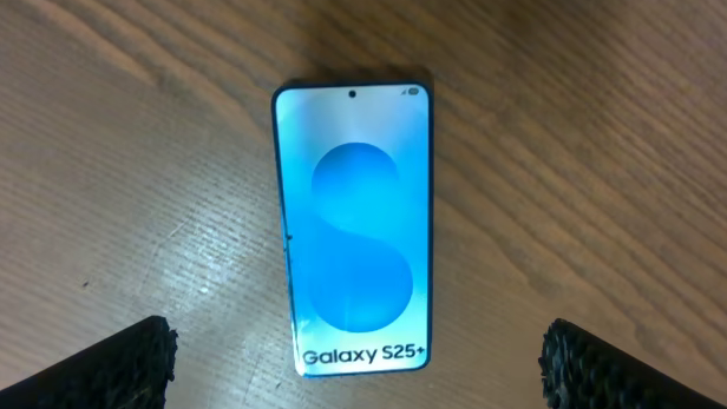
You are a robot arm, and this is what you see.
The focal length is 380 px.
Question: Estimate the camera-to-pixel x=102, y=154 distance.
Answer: Pixel x=102, y=154 sits about 0.185 meters away.

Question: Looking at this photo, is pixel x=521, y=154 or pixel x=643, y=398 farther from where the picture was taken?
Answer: The farther one is pixel x=521, y=154.

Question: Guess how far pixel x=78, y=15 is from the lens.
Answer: Close to 0.170 meters.

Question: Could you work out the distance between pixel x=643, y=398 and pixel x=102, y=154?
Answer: ~0.220 meters

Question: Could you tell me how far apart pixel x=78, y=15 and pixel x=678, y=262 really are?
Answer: Around 0.341 meters, point to point.

